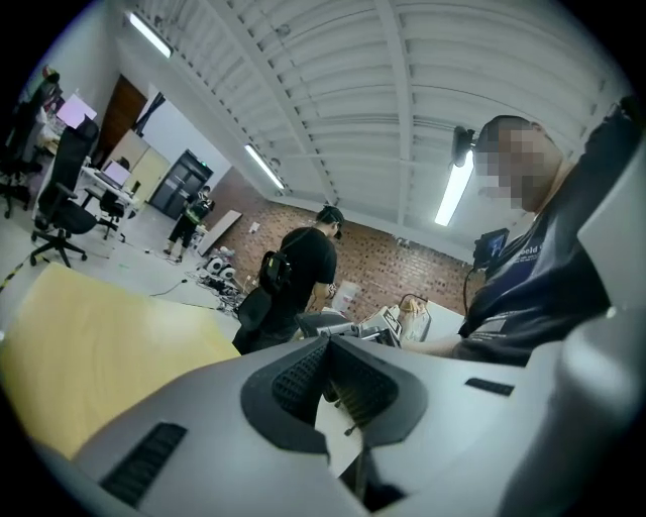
the brick wall located at 404,262 z distance from camera	2.36 metres.
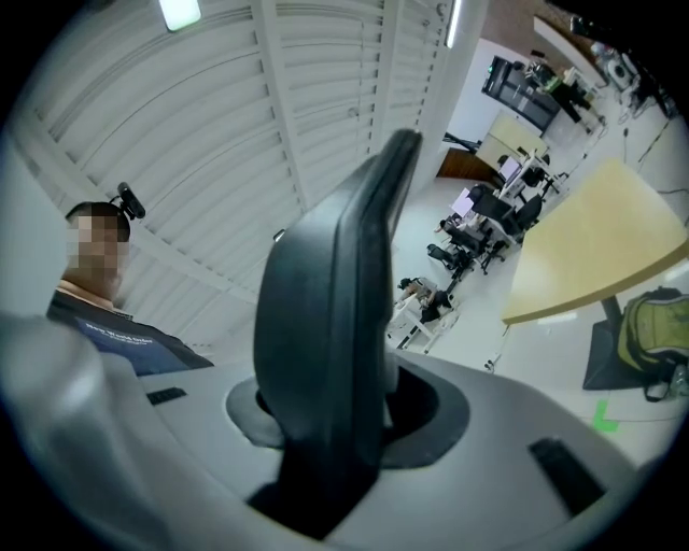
the spot at 436,242 z distance from camera	3.98 metres.
